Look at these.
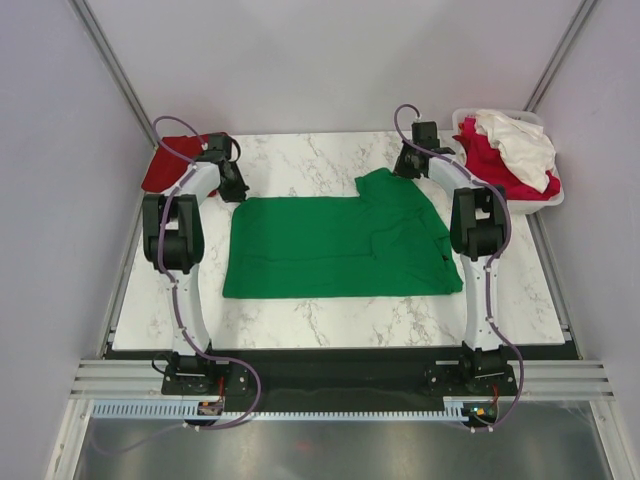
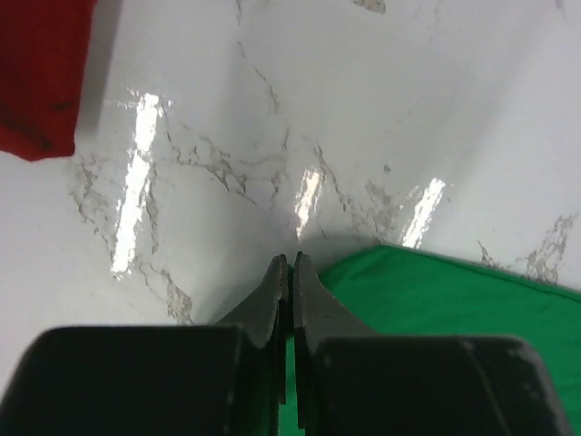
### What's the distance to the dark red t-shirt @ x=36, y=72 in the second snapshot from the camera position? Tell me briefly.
About 9.6 cm from the camera.

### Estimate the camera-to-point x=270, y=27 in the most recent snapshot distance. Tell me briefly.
Maybe 12.1 cm.

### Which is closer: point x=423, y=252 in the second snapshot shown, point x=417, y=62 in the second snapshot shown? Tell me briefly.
It looks like point x=417, y=62 in the second snapshot shown is nearer.

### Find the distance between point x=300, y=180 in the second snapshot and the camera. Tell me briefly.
I'd say 14.5 cm.

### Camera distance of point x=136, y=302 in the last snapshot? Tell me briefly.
That's 15.4 cm.

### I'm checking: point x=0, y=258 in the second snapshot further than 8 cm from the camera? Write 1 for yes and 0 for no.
1

